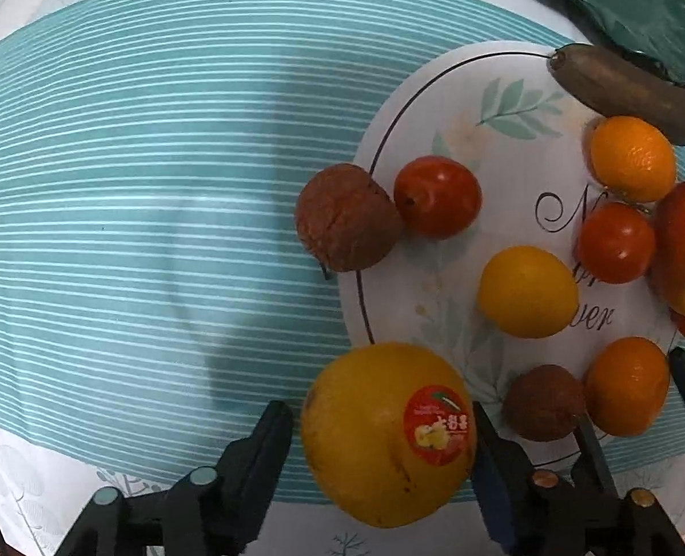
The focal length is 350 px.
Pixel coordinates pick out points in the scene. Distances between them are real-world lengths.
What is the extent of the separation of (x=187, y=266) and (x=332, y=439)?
3.49 inches

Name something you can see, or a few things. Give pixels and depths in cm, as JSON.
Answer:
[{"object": "tablecloth", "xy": [85, 231], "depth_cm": 12.8}, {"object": "large yellow-orange fruit", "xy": [388, 436], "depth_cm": 8.7}]

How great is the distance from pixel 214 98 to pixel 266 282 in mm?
83

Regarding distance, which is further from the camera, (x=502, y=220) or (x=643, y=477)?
(x=643, y=477)

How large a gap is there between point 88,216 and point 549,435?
23.2 cm

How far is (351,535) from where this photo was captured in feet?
0.489

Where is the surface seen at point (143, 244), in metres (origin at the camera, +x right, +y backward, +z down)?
(-0.084, -0.131, -0.016)

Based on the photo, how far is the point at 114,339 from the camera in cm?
13.3

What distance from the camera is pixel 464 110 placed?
13.7 centimetres

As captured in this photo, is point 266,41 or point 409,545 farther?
point 409,545

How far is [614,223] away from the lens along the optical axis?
12.4cm

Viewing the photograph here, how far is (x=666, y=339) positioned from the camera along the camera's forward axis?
6.25 inches

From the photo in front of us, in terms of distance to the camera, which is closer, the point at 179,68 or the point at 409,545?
the point at 179,68

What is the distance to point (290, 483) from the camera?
0.143m

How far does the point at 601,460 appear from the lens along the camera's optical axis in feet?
0.391

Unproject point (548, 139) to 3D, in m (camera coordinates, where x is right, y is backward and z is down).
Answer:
(0.098, -0.142, -0.072)

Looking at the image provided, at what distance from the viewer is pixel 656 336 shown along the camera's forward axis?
157 mm

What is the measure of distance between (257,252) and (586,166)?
166 millimetres
